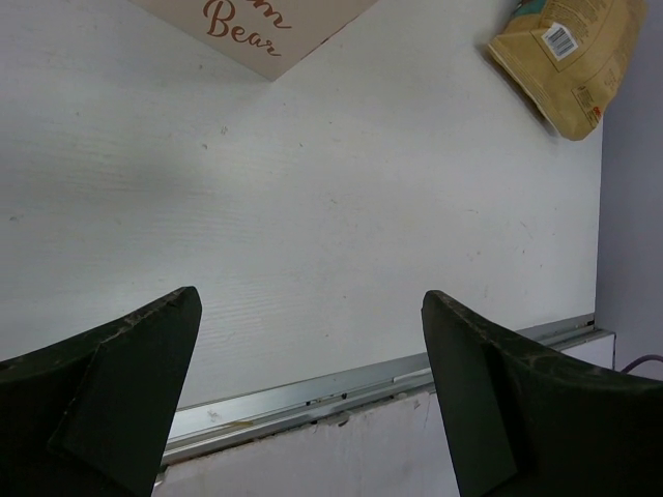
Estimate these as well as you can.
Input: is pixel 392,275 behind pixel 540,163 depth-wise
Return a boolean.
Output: False
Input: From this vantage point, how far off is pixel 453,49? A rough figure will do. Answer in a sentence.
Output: The camera is separated from pixel 453,49 by 44 cm.
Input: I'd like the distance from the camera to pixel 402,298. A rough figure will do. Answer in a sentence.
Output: The distance between the lens and pixel 402,298 is 42 cm.
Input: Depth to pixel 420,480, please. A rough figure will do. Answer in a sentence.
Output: In camera coordinates, pixel 420,480 has a depth of 44 cm.
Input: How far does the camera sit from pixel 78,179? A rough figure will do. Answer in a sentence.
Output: The range from the camera to pixel 78,179 is 25 cm.
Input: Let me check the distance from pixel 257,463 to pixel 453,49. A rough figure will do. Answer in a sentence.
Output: The distance of pixel 257,463 from pixel 453,49 is about 45 cm.
